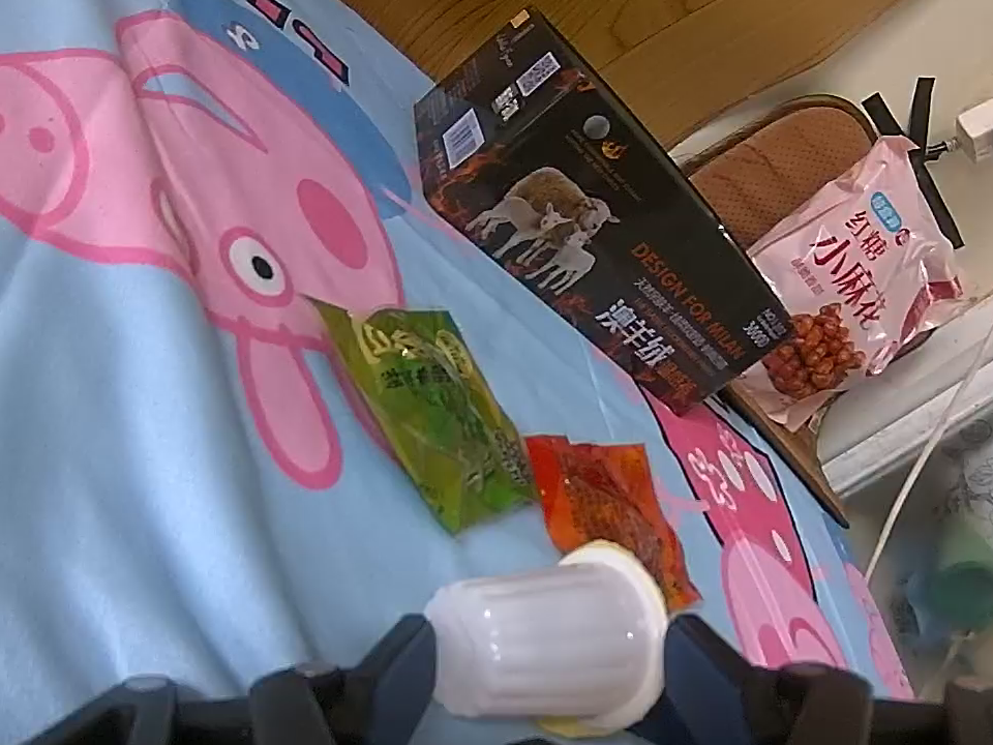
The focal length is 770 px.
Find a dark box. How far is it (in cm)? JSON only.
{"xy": [535, 160], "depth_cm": 29.5}
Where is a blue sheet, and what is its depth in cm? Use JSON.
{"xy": [29, 450], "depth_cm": 10.5}
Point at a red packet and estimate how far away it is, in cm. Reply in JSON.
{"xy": [593, 487], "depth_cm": 25.2}
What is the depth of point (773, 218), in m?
0.591
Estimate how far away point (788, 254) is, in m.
0.552
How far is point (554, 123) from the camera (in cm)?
28.5
